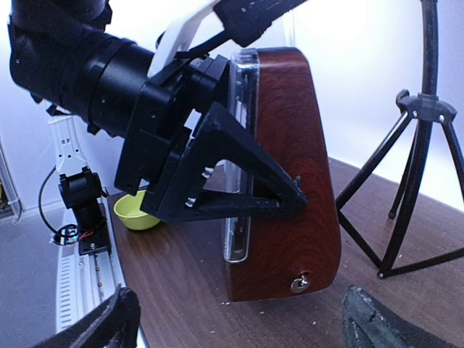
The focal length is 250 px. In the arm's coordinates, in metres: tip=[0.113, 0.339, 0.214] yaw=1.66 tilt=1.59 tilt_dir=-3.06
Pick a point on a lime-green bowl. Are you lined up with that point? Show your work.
Lime-green bowl: pixel (134, 219)
Going straight down, the gripper lands: below the picture
Gap right in the picture ≈ -0.210 m
Gap up in the picture ≈ 0.313 m
Picture right, in the arm's axes = (cos(yaw), sin(yaw)) = (cos(1.66), sin(1.66)) = (-0.089, 0.996)
Picture up, in the arm's axes = (-sin(yaw), cos(yaw)) = (-0.996, -0.089)
Move = gap right · picture right + gap up · picture up = -0.210 · (-0.089, 0.996) + 0.313 · (-0.996, -0.089) = (-0.293, -0.237) m
Target = tip + move = (0.113, 0.339) + (-0.293, -0.237) = (-0.180, 0.102) m
Length of the move = √((-0.293)² + (-0.237)²) = 0.377 m
Lined up (within 0.02 m)? 0.377 ≥ 0.02, so no
